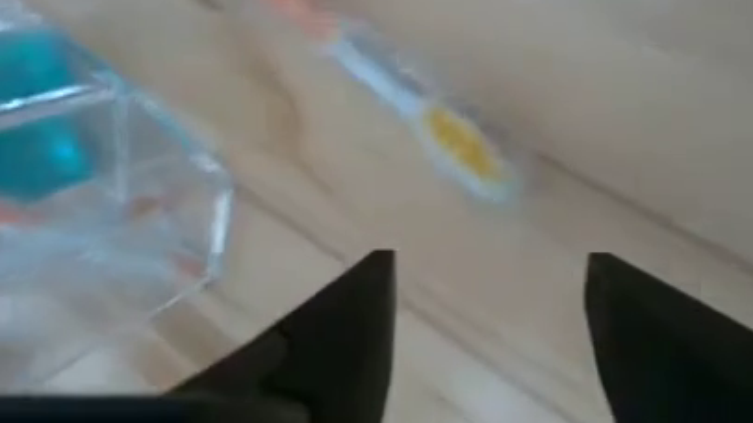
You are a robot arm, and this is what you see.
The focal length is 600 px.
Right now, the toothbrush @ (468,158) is 0.058 metres from the gripper tips.
